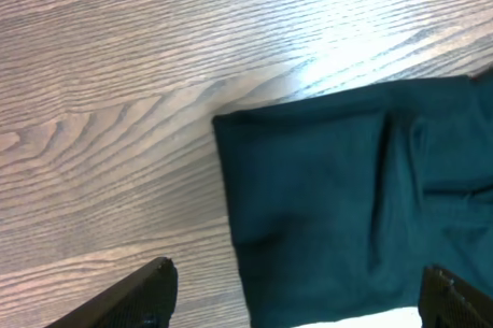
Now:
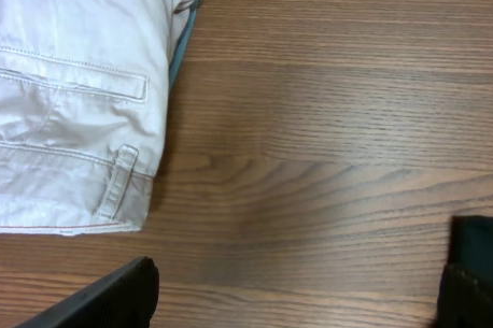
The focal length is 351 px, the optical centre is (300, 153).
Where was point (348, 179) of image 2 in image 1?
[164, 110]
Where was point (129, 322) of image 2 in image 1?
on the gripper
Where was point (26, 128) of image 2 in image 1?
out of view
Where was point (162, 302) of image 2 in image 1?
[32, 288]
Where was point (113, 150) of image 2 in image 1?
out of view
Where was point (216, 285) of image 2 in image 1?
[78, 255]
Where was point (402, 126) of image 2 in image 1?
[200, 36]
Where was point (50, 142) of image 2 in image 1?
out of view
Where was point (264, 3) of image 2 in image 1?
out of view
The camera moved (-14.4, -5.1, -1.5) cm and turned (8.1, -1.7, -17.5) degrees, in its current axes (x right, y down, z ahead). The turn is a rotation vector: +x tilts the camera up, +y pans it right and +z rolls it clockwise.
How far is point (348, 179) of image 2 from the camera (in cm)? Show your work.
In image 1: (164, 110)
Lens distortion: small
With the camera's turn undone = (164, 110) rotated by (-8.1, 1.7, 17.5) degrees = (189, 123)
Parallax in x = 189 − 348 = -159 px
Pixels from centre = 189 − 300 = -111 px
Depth = (focal length × move right − pixels from centre × move ahead) ÷ parallax = (351 × (-14.4) − (-111) × (-1.5)) ÷ (-159) = (-5054.4 − 166.5) ÷ (-159) = -5220.9 ÷ (-159) = 32.8 cm
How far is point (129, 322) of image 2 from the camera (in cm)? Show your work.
In image 1: it moves with the camera, so can't triangulate
Depth ≈ 8.2 cm
